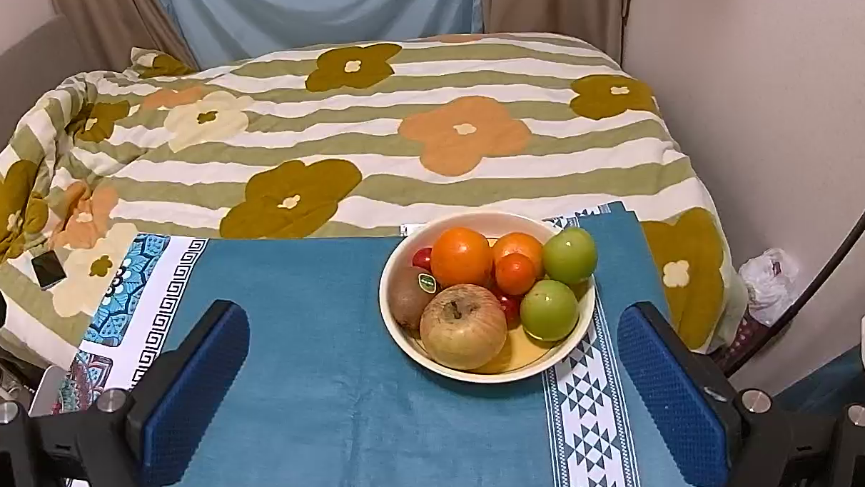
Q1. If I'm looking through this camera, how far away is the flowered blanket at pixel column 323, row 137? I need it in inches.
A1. It's about 39.1 in away.

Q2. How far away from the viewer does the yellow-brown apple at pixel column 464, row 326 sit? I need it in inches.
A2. Approximately 12.8 in.

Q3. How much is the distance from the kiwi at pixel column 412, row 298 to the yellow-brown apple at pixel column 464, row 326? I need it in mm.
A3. Best guess: 67 mm.

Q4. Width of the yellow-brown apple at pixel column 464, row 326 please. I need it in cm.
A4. My estimate is 7.0 cm.

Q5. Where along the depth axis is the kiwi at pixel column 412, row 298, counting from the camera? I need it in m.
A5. It's about 0.378 m away.

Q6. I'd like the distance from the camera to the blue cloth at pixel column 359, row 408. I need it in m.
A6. About 0.340 m from the camera.

